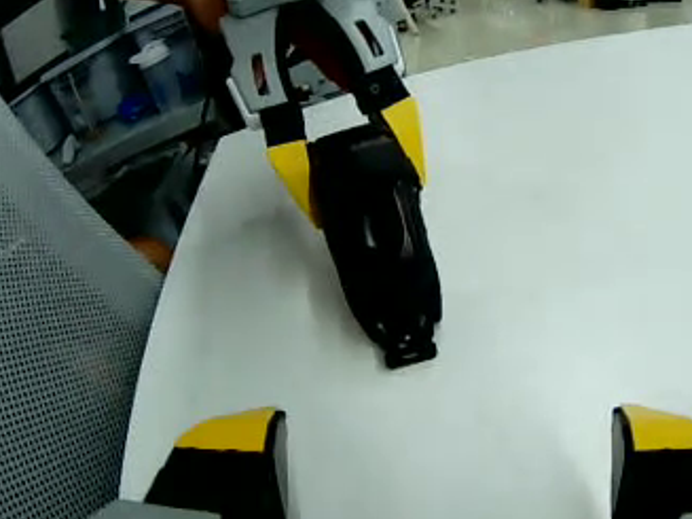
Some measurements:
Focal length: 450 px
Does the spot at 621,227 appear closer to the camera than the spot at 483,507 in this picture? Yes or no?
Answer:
no
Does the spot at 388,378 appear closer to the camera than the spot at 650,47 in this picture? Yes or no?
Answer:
yes
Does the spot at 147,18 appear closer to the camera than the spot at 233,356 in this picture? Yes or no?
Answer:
no
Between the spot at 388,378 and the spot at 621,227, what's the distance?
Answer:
roughly 16cm
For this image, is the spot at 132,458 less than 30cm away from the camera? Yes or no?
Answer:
yes
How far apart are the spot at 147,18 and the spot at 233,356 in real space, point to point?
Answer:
I get 115cm.
